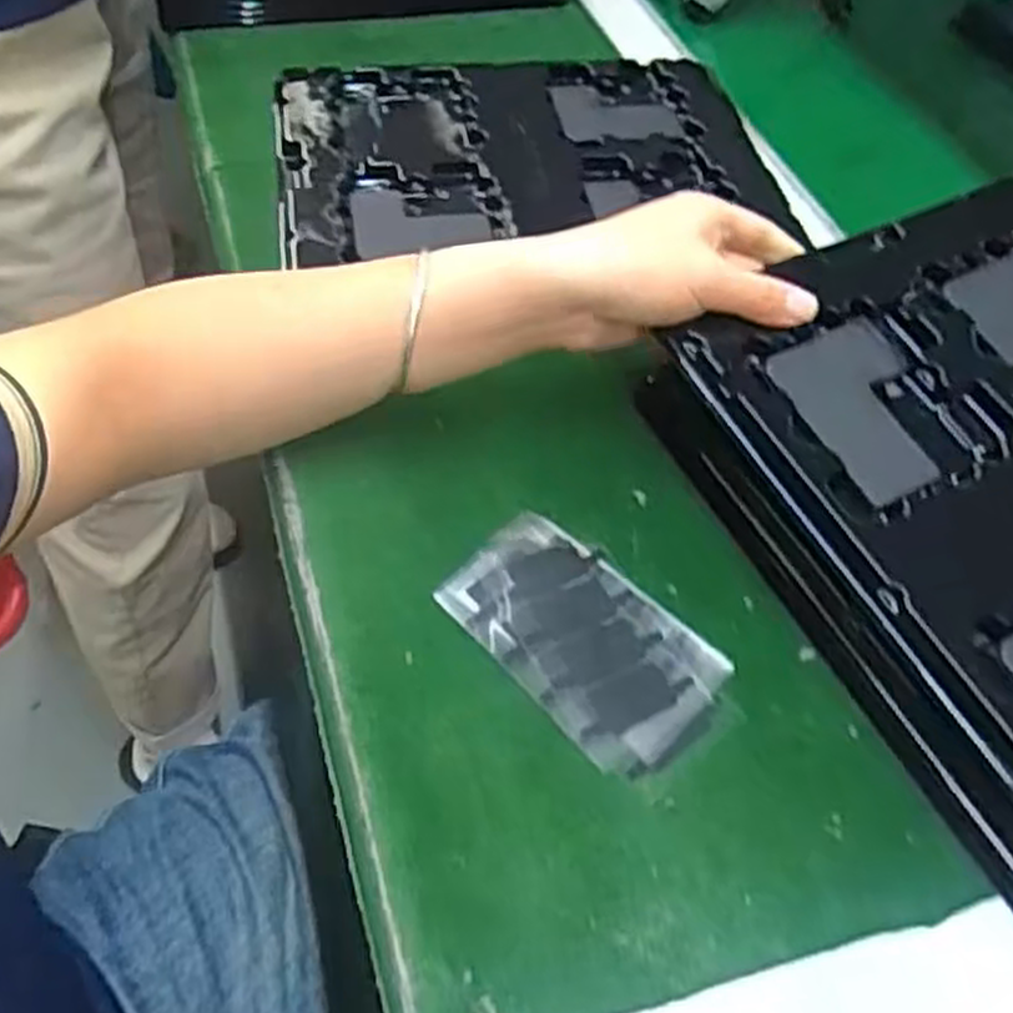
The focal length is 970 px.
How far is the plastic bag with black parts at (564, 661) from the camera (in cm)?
39.1
